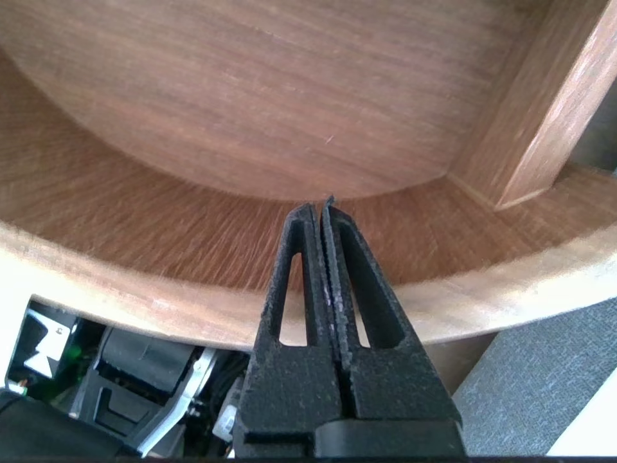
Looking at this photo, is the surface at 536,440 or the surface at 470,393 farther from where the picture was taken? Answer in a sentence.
The surface at 470,393 sits farther back.
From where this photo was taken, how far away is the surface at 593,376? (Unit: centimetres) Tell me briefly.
About 46.4 cm.
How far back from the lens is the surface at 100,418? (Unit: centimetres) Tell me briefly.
About 61.9 cm.
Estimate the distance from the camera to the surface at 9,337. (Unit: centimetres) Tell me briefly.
Estimated at 56.1 cm.
